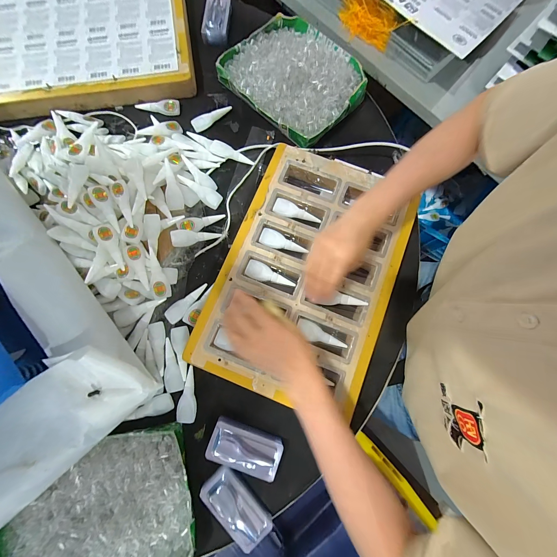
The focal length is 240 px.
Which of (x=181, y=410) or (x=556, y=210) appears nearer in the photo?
(x=556, y=210)

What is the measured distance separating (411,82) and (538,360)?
628 millimetres

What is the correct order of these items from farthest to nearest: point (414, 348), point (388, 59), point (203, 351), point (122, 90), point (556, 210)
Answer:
point (388, 59) → point (122, 90) → point (203, 351) → point (414, 348) → point (556, 210)

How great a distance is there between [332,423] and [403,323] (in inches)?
9.75

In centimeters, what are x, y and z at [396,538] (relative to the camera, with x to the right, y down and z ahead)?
(11.5, 25.3, 23.2)

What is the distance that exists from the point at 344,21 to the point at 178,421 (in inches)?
35.97

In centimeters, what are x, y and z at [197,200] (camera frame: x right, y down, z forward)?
(-15.5, -15.0, 45.8)

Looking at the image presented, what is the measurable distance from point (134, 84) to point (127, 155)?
6.46 inches

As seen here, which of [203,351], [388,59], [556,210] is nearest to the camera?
[556,210]

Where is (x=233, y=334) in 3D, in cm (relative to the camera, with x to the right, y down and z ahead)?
(-5.9, 7.2, 31.0)

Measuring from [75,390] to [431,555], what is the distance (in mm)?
416

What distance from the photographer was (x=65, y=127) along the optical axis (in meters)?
0.475

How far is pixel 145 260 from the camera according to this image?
421 millimetres

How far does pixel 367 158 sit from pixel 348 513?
0.566 metres

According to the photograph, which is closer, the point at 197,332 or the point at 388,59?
the point at 197,332

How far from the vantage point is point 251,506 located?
0.361 metres

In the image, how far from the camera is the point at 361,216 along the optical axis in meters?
0.335

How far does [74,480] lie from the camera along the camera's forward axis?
0.351 meters

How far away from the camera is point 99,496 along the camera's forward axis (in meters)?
0.345

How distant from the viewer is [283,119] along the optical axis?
1.599 feet

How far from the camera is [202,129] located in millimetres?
490

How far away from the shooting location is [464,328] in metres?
0.216

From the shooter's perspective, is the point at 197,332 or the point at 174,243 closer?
the point at 197,332
